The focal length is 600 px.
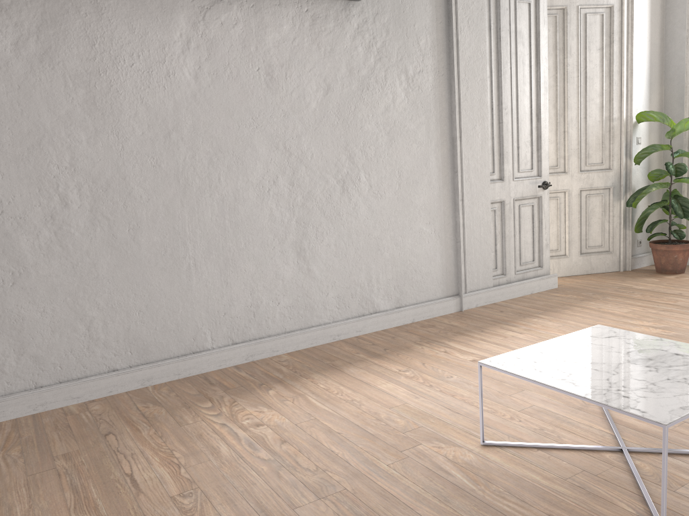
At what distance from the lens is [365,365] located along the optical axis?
3865mm

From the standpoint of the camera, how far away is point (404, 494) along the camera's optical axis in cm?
234

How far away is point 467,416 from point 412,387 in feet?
1.64

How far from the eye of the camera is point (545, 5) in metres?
5.32

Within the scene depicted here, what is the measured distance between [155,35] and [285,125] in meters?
0.99

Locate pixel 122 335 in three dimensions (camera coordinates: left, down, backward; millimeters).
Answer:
(1361, 446, -3664)

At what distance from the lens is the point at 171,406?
11.1 feet

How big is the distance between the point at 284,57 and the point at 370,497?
2919 mm

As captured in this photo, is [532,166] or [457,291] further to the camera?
[532,166]

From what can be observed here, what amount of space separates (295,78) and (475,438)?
2645mm

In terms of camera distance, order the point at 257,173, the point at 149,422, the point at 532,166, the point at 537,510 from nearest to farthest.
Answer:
the point at 537,510 < the point at 149,422 < the point at 257,173 < the point at 532,166

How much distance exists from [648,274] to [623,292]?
91 cm

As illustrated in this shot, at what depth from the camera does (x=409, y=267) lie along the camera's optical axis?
4.79m

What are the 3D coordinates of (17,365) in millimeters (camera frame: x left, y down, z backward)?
(1849, 582, -3378)

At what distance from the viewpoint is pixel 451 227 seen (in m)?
4.98

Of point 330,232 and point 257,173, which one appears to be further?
point 330,232

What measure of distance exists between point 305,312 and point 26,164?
6.61ft

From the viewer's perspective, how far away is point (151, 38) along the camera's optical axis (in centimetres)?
357

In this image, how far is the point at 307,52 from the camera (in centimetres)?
412

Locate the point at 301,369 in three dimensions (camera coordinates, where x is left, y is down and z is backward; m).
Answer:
(0.28, 0.69, -3.87)

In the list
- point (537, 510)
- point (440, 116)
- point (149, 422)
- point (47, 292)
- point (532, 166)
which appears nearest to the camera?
point (537, 510)

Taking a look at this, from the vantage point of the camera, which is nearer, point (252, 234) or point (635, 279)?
point (252, 234)

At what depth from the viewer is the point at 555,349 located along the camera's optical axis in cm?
272
